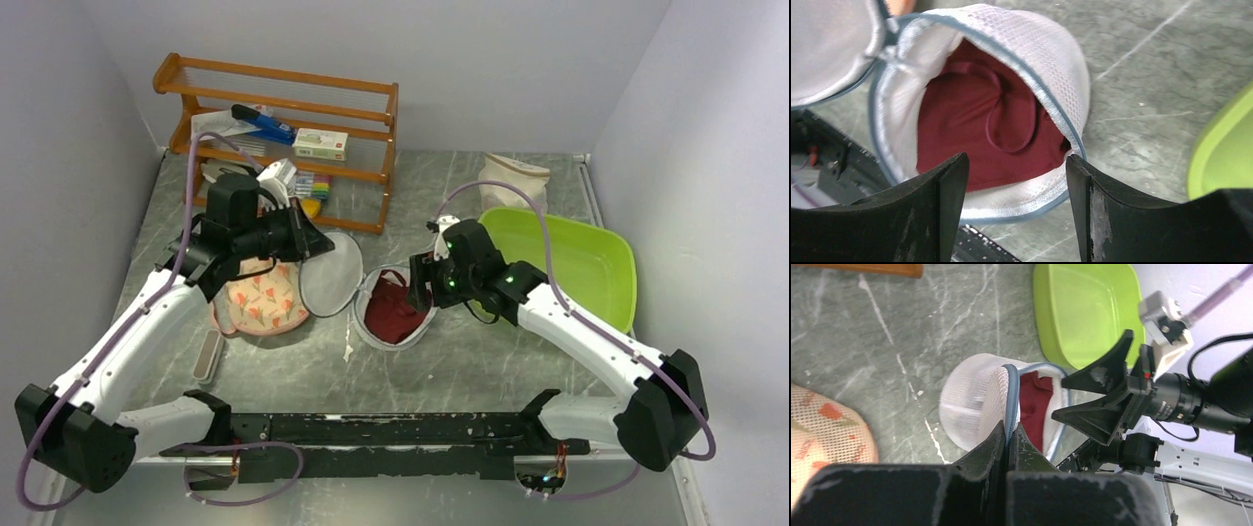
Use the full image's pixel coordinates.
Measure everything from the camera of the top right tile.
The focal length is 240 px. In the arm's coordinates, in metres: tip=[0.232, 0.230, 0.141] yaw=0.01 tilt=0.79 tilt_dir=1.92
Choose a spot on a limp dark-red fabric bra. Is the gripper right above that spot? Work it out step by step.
Limp dark-red fabric bra: at (966, 137)
Going straight down, the gripper lands at: (1039, 144)
Gap right in the image ≈ -0.067 m
Gap up in the image ≈ 0.003 m
Image right, in the arm's axes = (cos(yaw), sin(yaw)) = (cos(0.01), sin(0.01)) = (1.000, 0.010)
Image up, in the arm's axes = (-sin(yaw), cos(yaw)) = (-0.010, 1.000)
Move = gap right × image right + gap up × image up = -0.067 × (1.000, 0.010) + 0.003 × (-0.010, 1.000) = (-0.067, 0.002) m
New position = tip + move = (0.232, 0.230) + (-0.067, 0.002) = (0.165, 0.232) m
Length of the move = √((-0.067)² + 0.002²) = 0.067 m
Lined up (within 0.02 m)? 0.067 ≥ 0.02, so no
